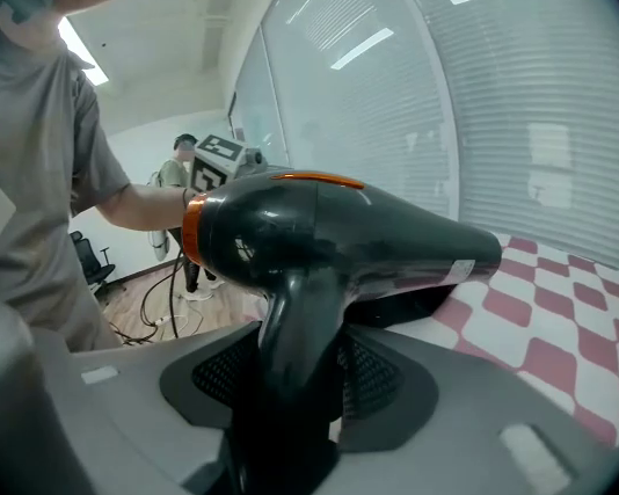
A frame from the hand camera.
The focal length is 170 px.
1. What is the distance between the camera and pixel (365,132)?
About 62.9 centimeters.
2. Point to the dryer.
(328,231)
